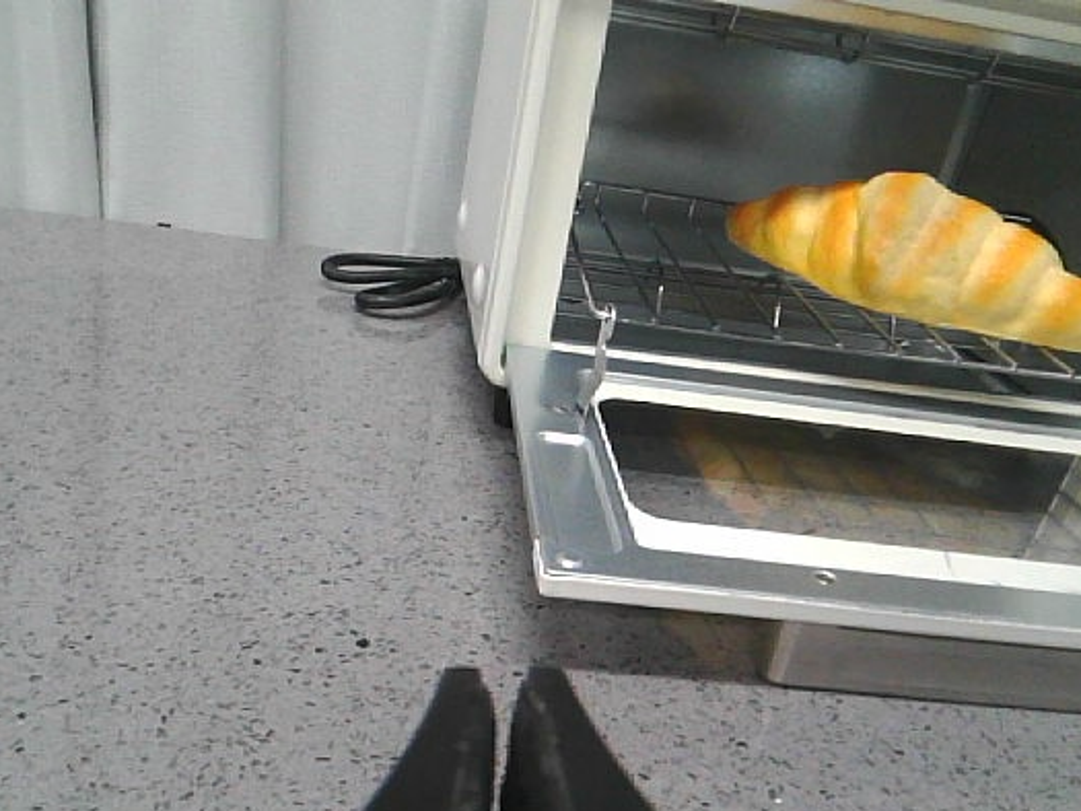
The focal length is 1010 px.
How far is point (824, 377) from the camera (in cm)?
43.1
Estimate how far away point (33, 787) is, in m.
0.225
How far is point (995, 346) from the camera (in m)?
0.436
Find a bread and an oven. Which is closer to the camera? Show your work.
Bread: pixel (898, 245), depth ≈ 38.9 cm
Oven: pixel (929, 495), depth ≈ 43.6 cm
Comparison: 38.9 < 43.6
Answer: bread
